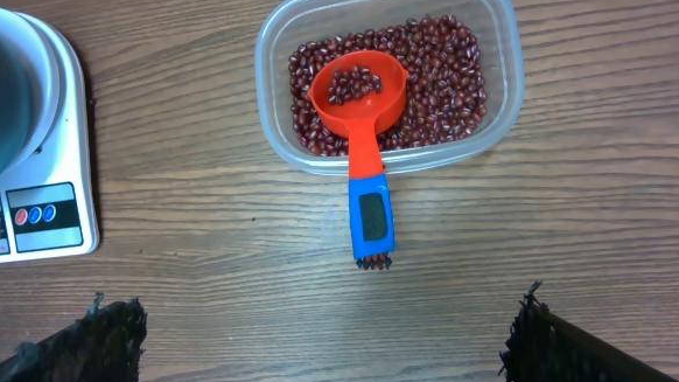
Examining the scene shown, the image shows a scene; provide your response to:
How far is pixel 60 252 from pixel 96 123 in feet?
0.39

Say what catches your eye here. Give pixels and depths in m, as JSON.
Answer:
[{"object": "orange-red scoop", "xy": [358, 90], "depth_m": 0.275}]

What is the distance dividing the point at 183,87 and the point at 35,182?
0.15m

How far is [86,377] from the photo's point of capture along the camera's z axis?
0.244 ft

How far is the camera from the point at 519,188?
283 millimetres

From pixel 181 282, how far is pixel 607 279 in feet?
1.08

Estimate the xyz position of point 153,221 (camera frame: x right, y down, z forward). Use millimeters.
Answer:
(-162, 26, 325)

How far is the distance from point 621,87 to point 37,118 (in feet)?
1.48

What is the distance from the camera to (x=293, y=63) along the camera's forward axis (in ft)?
0.90

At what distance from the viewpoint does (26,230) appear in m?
0.32

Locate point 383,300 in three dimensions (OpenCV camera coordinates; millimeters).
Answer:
(34, 85, 295)

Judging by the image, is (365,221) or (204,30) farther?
(204,30)

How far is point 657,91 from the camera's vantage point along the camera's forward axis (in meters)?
0.27

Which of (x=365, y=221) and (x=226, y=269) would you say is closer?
(x=365, y=221)

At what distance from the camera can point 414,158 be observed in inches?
8.80

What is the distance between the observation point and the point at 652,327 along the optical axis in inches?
10.57

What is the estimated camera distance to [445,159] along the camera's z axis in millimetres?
225

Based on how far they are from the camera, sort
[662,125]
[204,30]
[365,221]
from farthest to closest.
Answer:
1. [204,30]
2. [662,125]
3. [365,221]
